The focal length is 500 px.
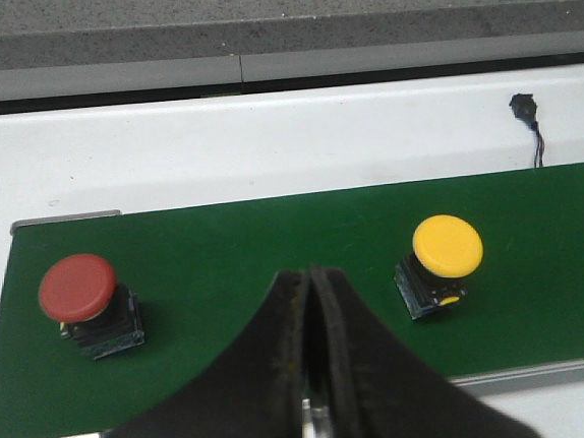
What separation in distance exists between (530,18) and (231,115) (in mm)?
310

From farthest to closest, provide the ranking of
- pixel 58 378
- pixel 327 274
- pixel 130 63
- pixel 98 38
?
pixel 130 63 → pixel 98 38 → pixel 58 378 → pixel 327 274

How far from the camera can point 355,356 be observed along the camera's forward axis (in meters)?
0.079

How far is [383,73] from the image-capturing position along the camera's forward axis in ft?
1.765

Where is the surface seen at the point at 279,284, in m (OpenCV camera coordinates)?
(-0.003, 0.014, 0.109)

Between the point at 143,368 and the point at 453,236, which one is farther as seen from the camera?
the point at 143,368

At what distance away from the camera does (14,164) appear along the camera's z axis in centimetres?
48.4

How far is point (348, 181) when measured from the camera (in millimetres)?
468

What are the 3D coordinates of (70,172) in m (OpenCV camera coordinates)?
(-0.208, -0.045, 0.478)

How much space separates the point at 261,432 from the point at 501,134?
49.5 centimetres

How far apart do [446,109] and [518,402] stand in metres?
0.287

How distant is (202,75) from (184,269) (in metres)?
0.247

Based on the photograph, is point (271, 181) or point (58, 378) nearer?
point (58, 378)

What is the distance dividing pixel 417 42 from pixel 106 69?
311 mm

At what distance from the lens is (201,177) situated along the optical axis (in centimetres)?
47.3

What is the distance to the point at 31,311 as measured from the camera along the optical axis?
0.337m

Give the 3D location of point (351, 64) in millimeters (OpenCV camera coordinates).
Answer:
(63, -164, 521)

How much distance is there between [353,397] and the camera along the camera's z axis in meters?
0.069

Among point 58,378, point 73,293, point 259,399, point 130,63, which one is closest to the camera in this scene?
point 259,399

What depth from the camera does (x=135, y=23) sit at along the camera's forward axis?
0.445 metres

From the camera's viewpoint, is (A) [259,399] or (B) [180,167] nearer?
(A) [259,399]

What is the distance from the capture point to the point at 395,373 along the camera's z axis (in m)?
0.074

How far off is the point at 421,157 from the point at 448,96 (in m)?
0.092
